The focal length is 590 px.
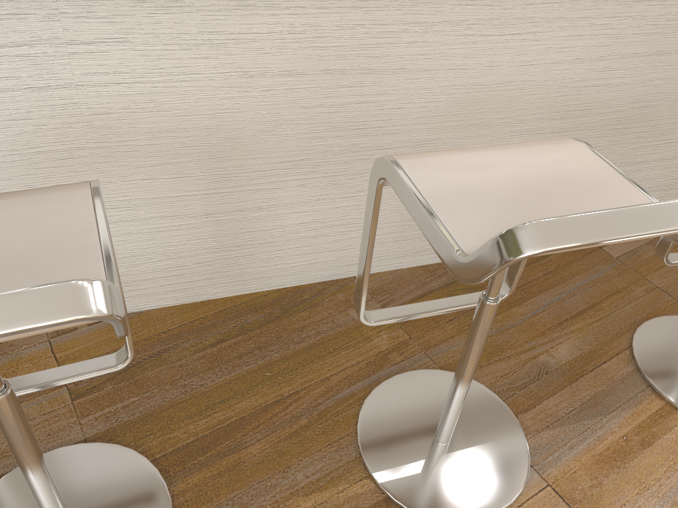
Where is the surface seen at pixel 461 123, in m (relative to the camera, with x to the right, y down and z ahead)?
(0.34, -0.36, 1.62)

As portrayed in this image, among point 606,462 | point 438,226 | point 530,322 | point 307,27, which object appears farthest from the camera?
point 530,322

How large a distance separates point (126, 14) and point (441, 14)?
71 centimetres

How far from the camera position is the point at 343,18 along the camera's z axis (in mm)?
1324

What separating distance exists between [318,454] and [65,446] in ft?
1.90

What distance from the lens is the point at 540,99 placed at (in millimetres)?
1650

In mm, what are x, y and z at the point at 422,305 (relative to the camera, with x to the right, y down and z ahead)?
(195, 121, 1368)

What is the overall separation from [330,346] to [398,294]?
0.31m

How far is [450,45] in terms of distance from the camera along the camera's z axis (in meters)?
1.45

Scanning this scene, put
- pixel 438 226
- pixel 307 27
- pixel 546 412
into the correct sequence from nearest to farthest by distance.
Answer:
pixel 438 226 < pixel 307 27 < pixel 546 412

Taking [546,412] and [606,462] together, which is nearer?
[606,462]

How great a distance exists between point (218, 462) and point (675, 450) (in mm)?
1123

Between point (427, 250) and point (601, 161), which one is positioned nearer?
point (601, 161)

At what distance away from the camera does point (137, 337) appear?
161 cm

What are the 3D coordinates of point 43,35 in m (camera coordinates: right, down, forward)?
(-0.58, -0.43, 1.16)

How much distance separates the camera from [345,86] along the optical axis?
1434 mm

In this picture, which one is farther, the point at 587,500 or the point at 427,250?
the point at 427,250

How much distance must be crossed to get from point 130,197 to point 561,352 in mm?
1253

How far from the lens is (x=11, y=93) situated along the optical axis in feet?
3.95

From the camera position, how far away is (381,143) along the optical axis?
1574 mm

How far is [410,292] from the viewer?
1.83 m

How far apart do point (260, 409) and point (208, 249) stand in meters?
0.46

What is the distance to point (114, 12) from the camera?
3.84 ft
